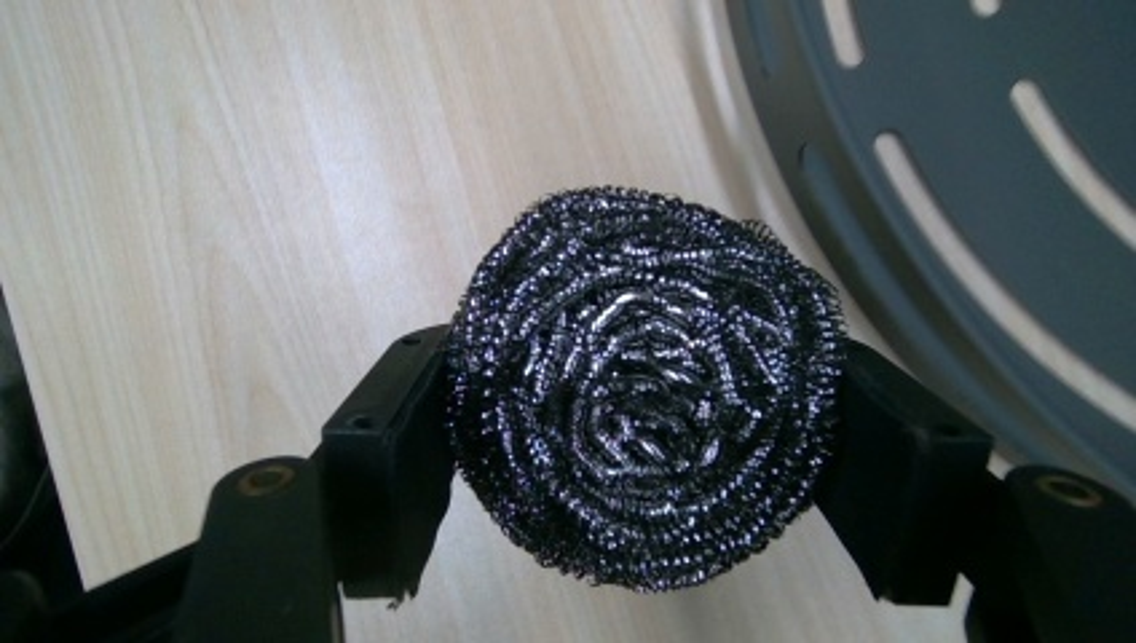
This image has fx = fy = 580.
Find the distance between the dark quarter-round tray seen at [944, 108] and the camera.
16.4 cm.
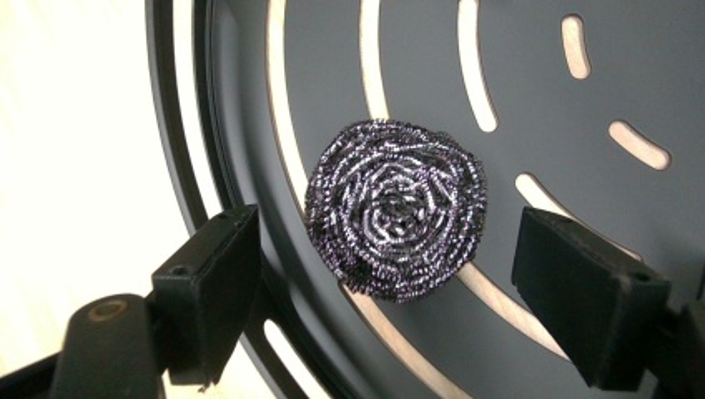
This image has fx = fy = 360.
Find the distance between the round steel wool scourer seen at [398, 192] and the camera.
10.8 cm.
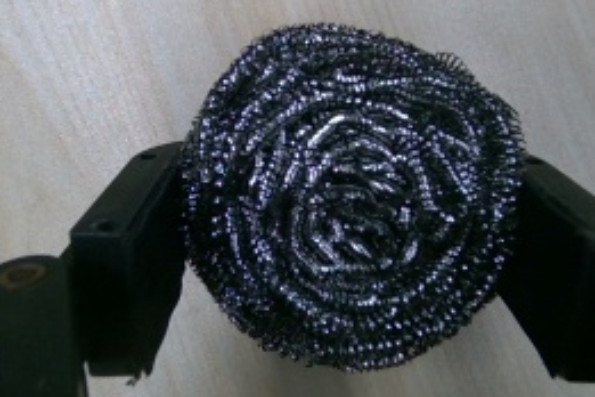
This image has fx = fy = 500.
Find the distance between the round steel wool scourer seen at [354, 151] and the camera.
6.3 cm.
